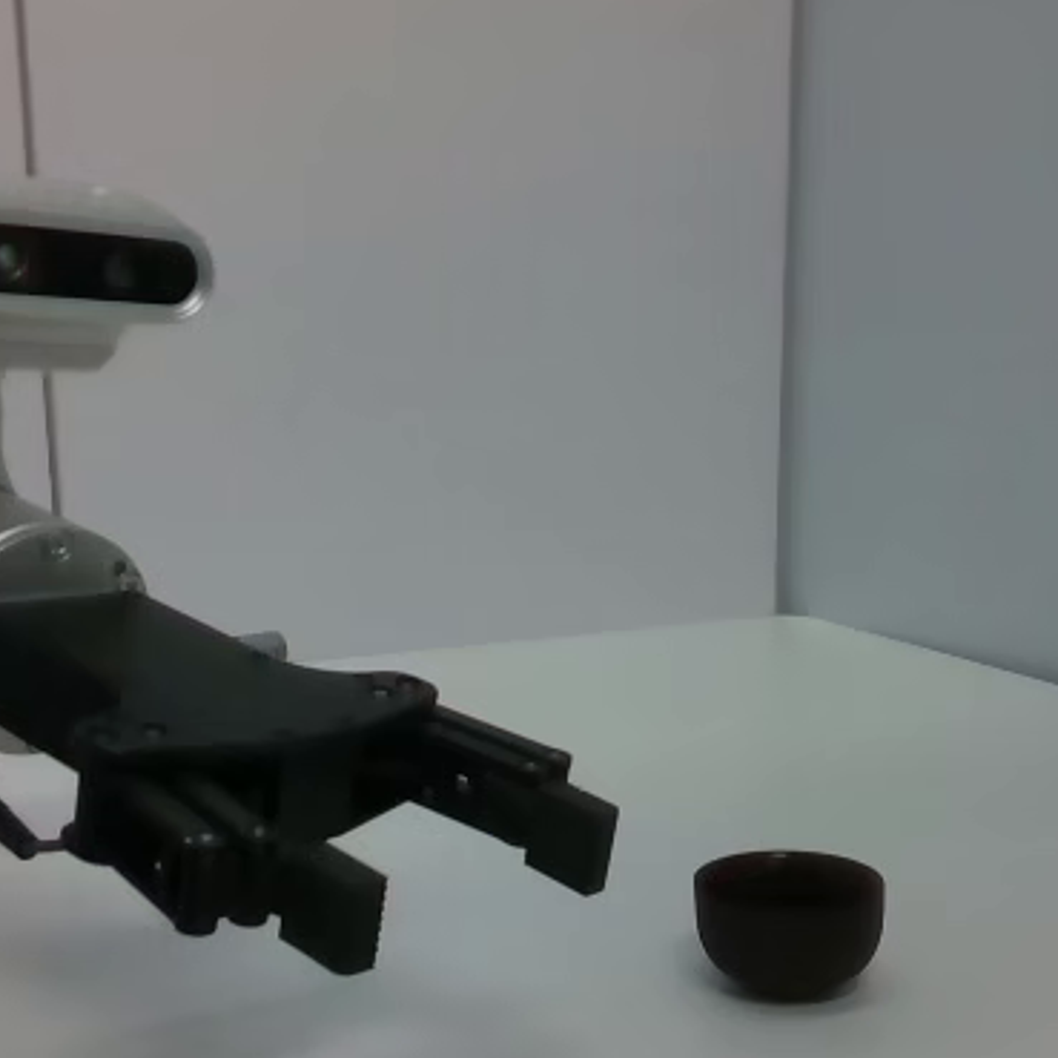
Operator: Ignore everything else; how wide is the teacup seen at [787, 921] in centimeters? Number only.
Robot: 4.8
